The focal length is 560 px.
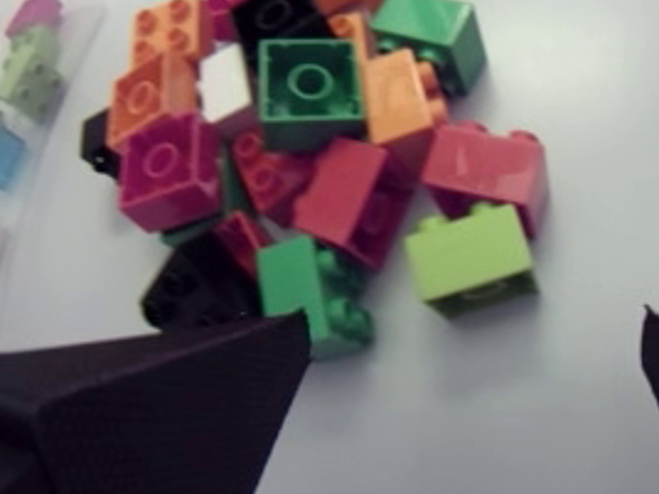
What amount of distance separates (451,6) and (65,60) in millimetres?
234

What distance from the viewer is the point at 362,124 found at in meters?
0.17

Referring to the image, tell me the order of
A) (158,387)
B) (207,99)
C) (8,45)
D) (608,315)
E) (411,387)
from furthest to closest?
1. (8,45)
2. (207,99)
3. (411,387)
4. (608,315)
5. (158,387)

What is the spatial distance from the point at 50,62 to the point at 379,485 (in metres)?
0.27

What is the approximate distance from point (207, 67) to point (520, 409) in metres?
0.16

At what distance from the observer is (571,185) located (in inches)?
6.60

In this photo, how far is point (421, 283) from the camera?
14.7 centimetres

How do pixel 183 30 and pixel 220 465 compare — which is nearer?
pixel 220 465

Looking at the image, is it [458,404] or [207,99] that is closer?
[458,404]

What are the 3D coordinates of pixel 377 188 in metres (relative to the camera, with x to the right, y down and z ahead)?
(0.015, -0.019, 0.178)

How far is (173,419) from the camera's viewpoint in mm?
69

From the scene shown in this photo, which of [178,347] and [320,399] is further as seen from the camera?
[320,399]

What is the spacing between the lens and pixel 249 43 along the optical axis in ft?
0.62

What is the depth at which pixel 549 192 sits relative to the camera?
0.17 m

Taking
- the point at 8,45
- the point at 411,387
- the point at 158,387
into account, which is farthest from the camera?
the point at 8,45

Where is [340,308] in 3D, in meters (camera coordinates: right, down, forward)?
(0.003, 0.017, 0.159)

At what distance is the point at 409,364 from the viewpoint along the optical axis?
174mm

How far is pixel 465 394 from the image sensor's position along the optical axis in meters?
0.16

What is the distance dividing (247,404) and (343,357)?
3.87 inches

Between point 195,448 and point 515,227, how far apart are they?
101 millimetres

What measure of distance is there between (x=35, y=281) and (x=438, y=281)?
0.22m

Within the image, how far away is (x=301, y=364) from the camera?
0.11 meters

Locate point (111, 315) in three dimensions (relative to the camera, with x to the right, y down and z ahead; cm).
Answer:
(-9.7, 3.1, 23.3)
